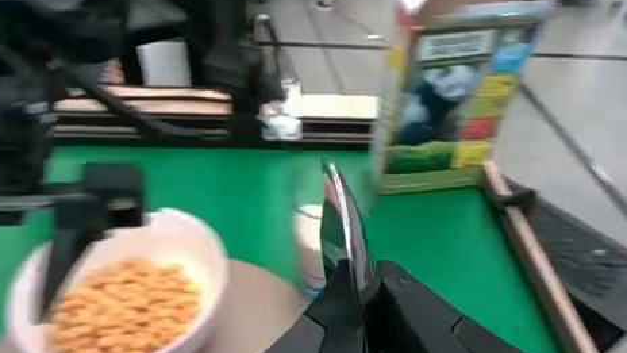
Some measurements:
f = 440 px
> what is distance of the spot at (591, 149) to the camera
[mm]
2344
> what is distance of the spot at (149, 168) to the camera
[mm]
663
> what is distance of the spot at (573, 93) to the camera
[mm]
2816
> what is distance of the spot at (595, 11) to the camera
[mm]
4022
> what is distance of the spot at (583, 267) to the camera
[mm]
927
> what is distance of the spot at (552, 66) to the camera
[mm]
3085
